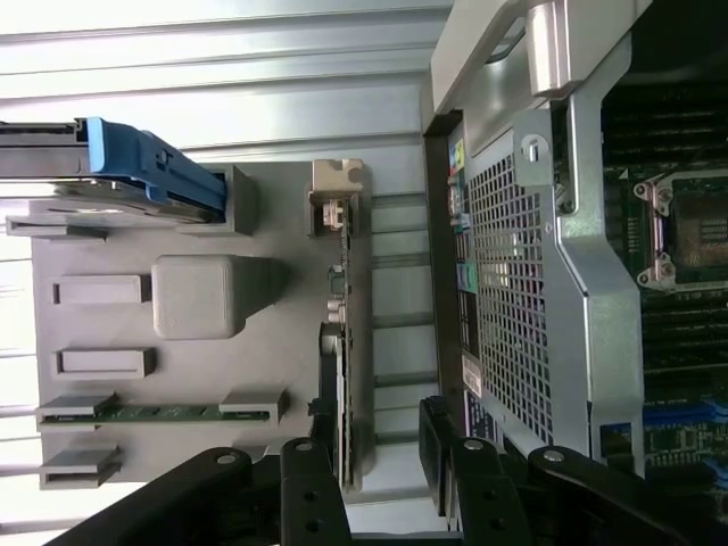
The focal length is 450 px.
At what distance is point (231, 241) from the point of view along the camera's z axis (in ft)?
0.95

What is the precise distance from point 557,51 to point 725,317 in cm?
24.7

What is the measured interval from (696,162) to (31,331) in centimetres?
44.3

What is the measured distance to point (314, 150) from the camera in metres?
0.29

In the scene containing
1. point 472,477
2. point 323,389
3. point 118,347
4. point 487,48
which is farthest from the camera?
point 118,347

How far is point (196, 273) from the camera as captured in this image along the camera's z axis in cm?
14.9

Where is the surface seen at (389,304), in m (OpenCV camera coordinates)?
(0.018, 0.017, 0.299)

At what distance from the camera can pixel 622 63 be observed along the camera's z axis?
0.465 feet

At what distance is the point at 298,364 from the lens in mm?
294

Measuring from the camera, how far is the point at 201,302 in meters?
0.15

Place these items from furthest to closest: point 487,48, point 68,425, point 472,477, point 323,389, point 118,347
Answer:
1. point 118,347
2. point 68,425
3. point 323,389
4. point 487,48
5. point 472,477

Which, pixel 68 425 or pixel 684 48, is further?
pixel 68 425

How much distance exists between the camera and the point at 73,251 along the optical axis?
285 millimetres

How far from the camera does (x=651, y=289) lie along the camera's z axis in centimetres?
28.0

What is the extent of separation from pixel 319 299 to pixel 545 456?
0.20 meters

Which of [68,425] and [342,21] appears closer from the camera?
[68,425]

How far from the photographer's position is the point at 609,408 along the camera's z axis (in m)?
0.13

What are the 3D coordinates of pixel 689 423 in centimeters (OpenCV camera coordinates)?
(21.2, 9.4, 28.7)

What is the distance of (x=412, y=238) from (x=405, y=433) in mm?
132

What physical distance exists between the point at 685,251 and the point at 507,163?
0.581ft

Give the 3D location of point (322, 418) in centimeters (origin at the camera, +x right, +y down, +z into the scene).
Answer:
(-1.2, 4.0, 12.9)

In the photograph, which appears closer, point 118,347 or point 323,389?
point 323,389

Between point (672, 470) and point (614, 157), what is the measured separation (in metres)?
0.21
